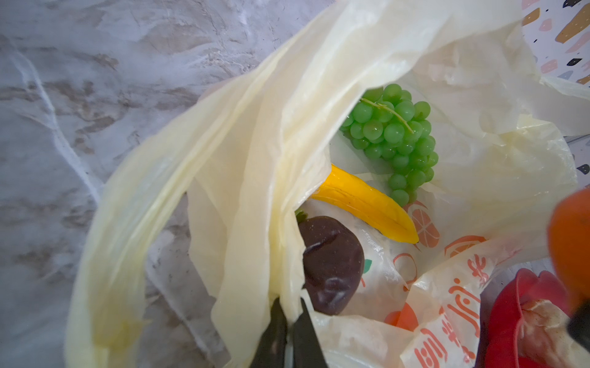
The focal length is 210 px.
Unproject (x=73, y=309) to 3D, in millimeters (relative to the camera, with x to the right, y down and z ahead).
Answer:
(-100, 51, 94)

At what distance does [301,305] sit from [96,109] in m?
0.162

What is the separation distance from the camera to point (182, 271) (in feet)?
0.396

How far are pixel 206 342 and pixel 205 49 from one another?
21.0 cm

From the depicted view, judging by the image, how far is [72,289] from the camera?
0.324 ft

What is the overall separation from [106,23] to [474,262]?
1.090ft

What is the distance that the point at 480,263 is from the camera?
16.9 cm

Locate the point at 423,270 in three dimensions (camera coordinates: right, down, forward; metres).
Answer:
(0.132, 0.076, 0.207)

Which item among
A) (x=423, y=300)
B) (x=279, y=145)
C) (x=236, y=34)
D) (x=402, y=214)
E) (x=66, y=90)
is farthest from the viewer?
(x=236, y=34)

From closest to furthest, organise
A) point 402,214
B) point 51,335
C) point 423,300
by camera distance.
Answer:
point 51,335 < point 423,300 < point 402,214

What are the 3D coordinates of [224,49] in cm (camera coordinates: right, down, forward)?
(-6.3, -12.4, 19.5)

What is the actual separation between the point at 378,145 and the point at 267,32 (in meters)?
0.172

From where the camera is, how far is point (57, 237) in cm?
10.2

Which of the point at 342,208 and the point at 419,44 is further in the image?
the point at 342,208

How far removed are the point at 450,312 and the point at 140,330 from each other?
7.55 inches

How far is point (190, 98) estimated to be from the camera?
0.161 m

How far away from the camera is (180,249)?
124mm

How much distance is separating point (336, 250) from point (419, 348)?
0.079m

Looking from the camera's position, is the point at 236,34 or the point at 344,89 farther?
the point at 236,34

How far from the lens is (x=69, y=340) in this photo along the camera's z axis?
3.59 inches

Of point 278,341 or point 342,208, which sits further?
point 342,208

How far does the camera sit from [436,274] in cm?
16.8

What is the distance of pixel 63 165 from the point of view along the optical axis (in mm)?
113
